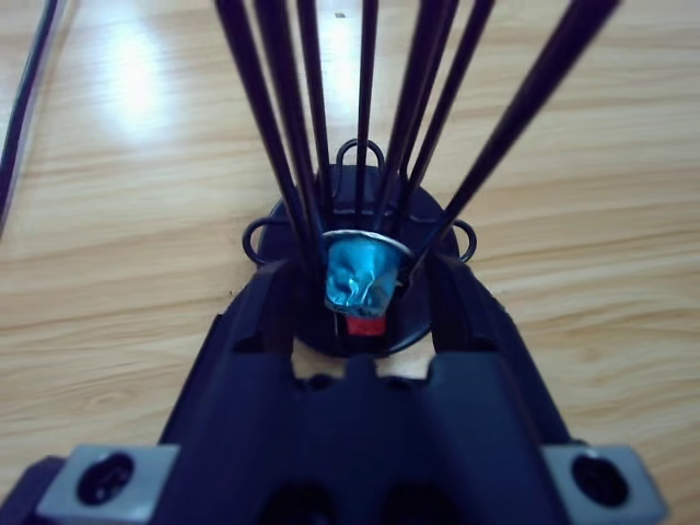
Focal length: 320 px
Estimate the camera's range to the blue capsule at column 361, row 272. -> 0.11m
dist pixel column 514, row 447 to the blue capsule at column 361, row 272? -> 0.07m
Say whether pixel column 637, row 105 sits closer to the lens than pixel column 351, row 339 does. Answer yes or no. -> no
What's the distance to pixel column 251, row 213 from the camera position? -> 0.19m
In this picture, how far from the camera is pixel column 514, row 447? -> 0.05m
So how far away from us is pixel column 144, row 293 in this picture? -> 0.17m
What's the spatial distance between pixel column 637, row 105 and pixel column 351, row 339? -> 0.26m
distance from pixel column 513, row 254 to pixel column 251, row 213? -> 0.15m
